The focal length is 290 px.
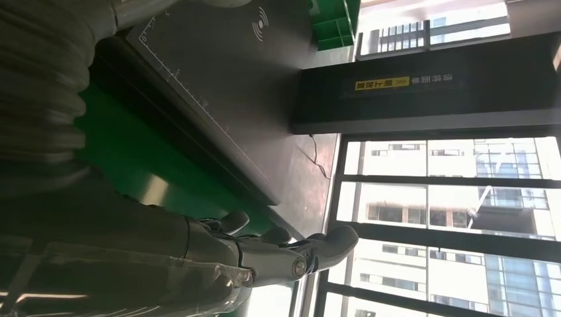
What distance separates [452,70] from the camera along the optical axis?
45.3cm

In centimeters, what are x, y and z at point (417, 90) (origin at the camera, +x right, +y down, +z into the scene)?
(22.4, -11.7, 46.1)

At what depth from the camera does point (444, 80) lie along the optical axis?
17.69 inches

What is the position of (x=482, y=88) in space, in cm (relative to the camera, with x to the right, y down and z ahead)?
(30.2, -10.9, 41.9)

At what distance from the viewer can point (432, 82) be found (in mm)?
457

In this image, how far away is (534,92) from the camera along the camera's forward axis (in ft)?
1.278

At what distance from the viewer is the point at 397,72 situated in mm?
493

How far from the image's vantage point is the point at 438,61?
1.541 ft

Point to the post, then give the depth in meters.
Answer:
(429, 86), 0.455 meters

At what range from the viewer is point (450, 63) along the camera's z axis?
46.0cm

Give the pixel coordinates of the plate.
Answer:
(217, 86)

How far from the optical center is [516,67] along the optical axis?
415mm
